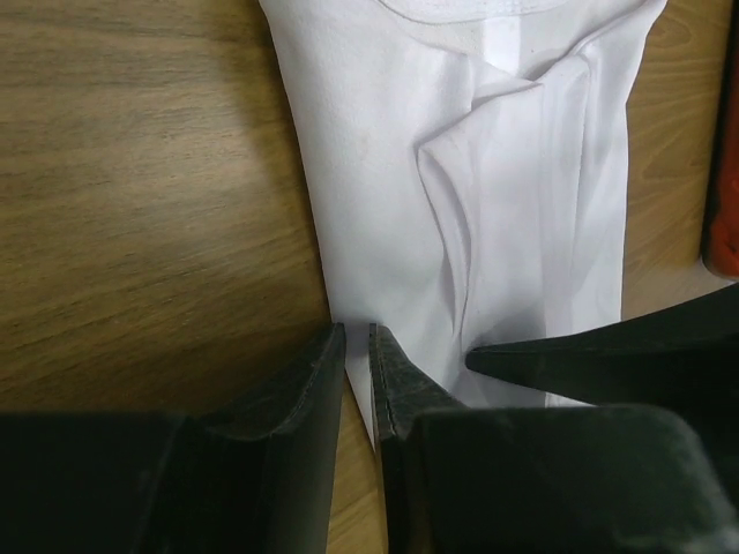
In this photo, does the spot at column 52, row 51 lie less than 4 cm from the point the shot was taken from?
Nope.
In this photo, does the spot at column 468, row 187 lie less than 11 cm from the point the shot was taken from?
Nope.
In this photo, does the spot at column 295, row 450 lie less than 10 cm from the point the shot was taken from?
Yep.
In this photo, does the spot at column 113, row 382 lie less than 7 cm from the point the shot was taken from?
Nope.
